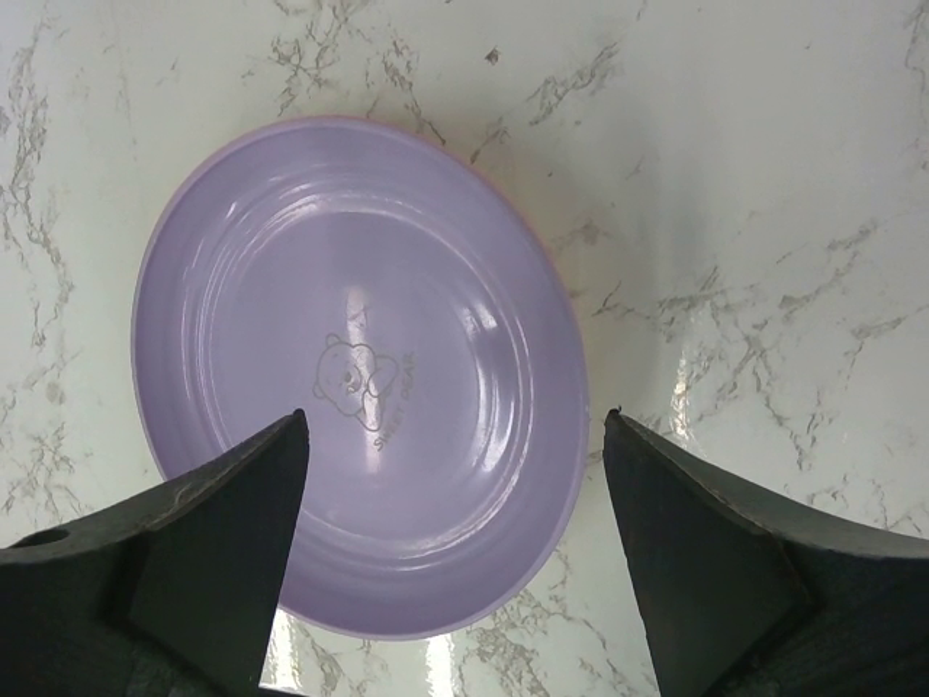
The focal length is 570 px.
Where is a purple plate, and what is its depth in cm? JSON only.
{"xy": [337, 272], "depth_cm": 24.8}
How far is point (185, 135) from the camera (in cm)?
25.7
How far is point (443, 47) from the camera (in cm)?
22.0
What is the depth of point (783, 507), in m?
0.09
